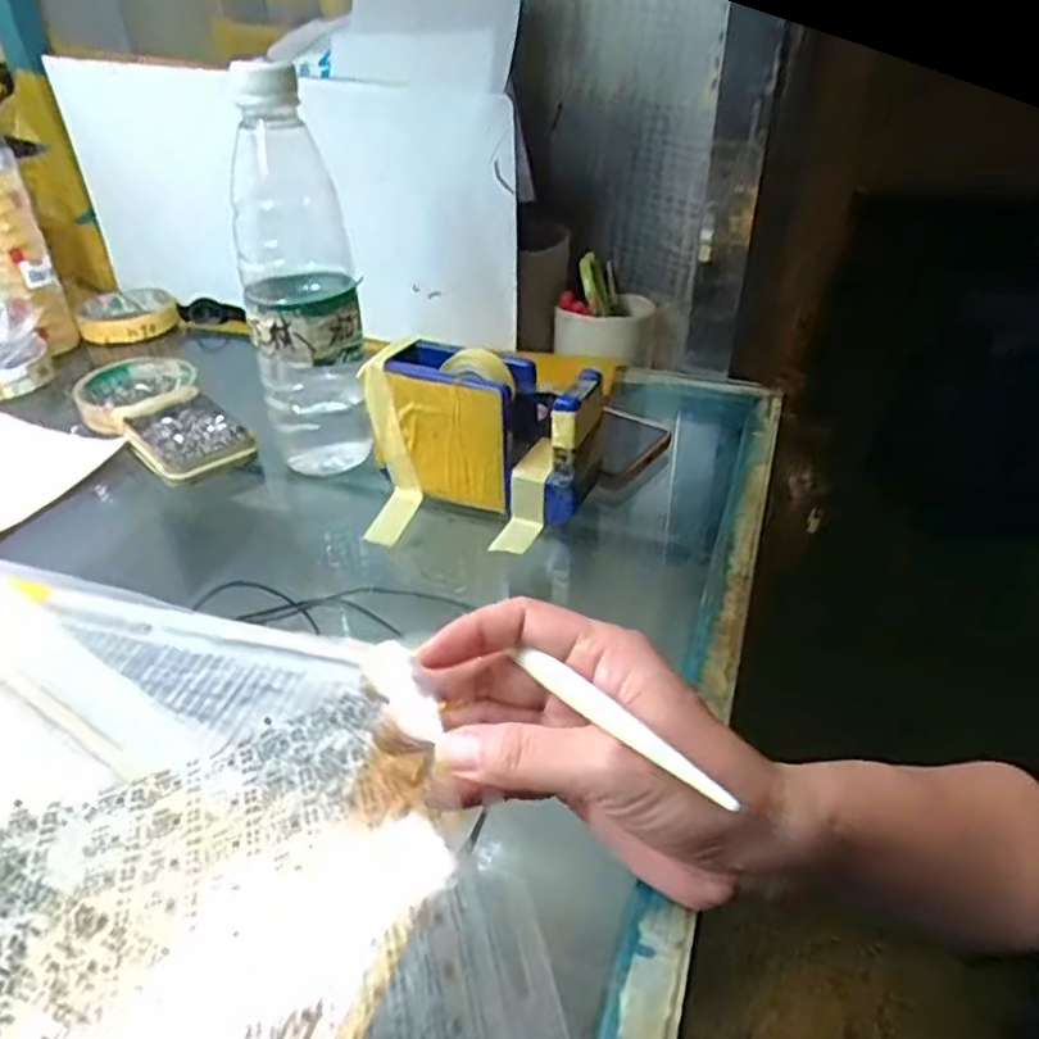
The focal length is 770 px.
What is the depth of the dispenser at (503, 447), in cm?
45.3
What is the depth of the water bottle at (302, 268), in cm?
45.3
